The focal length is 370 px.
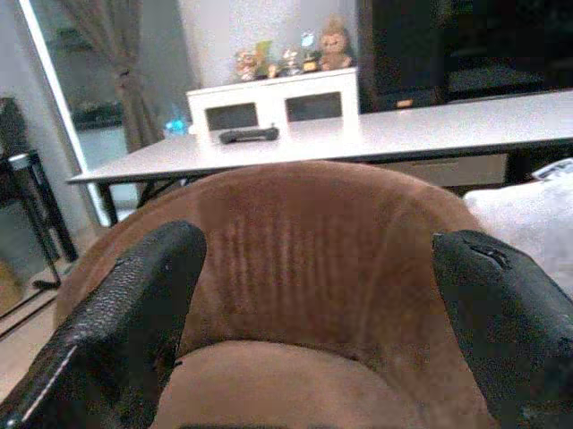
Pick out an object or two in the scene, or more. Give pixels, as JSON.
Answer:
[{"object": "white cabinet", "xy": [273, 103]}]

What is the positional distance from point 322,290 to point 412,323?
20.3 cm

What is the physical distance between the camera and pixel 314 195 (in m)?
0.752

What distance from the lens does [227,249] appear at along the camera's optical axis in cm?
79.0

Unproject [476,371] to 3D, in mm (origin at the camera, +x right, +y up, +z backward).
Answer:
(39, -34, -77)

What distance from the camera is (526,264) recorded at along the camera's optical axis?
7.2 centimetres

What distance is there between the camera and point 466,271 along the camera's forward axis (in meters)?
0.082

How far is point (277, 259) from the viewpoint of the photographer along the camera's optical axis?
0.761 metres

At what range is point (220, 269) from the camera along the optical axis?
79.2 centimetres

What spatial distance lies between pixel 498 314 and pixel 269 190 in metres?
0.732

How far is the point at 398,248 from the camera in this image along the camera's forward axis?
625 millimetres

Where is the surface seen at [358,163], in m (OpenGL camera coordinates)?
(0.163, 0.123, -0.884)

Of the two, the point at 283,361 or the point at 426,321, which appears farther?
the point at 283,361

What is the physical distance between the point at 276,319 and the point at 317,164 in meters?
0.352

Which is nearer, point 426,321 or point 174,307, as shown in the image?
point 174,307

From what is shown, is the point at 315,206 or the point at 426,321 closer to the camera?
the point at 426,321

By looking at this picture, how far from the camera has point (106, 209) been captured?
110.0 cm

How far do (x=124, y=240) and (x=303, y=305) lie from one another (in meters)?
0.389
